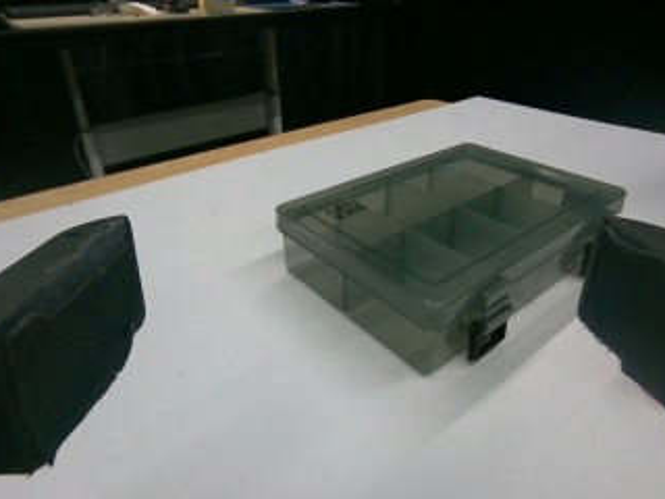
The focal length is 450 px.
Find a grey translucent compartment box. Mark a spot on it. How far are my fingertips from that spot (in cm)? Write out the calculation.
Where the fingertips would meet: pixel (370, 257), depth ~ 11.2 cm
Grey translucent compartment box: pixel (460, 267), depth ~ 23.1 cm
Forward = object depth - fingertip depth = 23.1 - 11.2 = 11.9 cm
Right of the fingertips ~ 5.6 cm
Down from the fingertips ~ 0.7 cm
Distance = sqrt(forward**2 + right**2 + down**2) = sqrt(11.9**2 + 5.6**2 + 0.7**2) = 13.2 cm
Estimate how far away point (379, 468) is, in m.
0.184
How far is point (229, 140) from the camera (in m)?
1.678
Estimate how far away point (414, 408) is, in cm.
21.0
